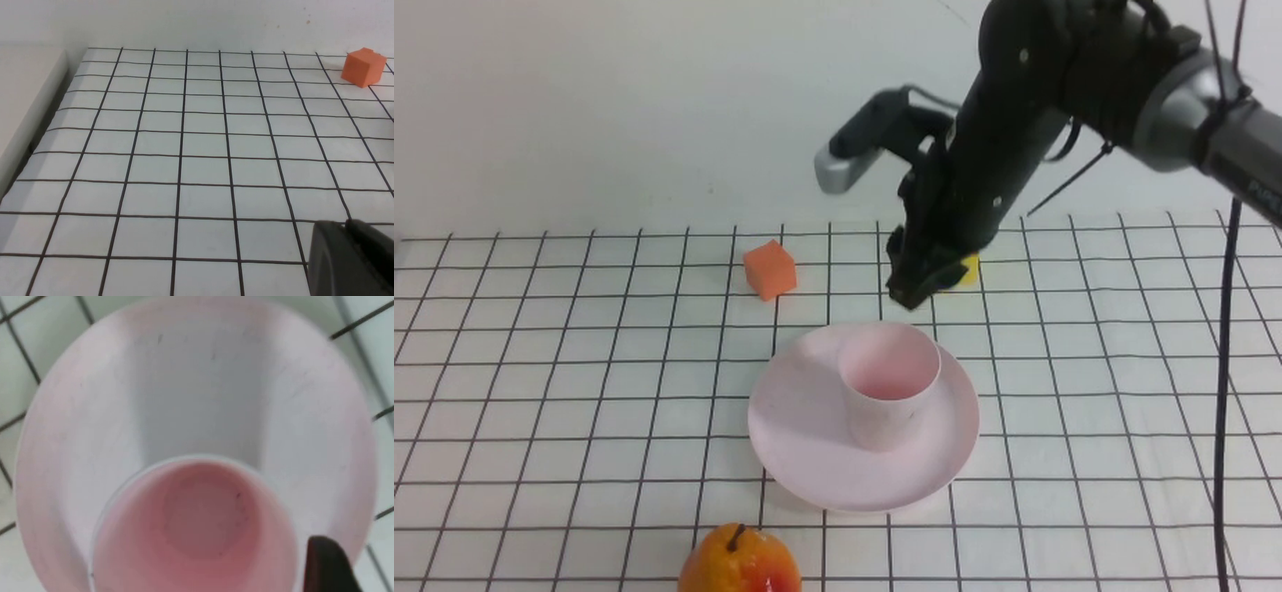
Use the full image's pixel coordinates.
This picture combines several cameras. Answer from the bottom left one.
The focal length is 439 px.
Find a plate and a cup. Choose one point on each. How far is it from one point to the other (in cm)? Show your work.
Plate: pixel (197, 375), depth ≈ 27.2 cm
Cup: pixel (197, 542), depth ≈ 27.5 cm
Gap across the image ≈ 10.4 cm
Depth gap = 27.5 − 27.2 = 0.3 cm
Total distance = √(gap across the image² + depth gap²) = √(10.4² + 0.3²) = 10.4 cm
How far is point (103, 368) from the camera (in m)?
0.27
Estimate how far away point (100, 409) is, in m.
0.28
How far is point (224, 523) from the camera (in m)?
0.27
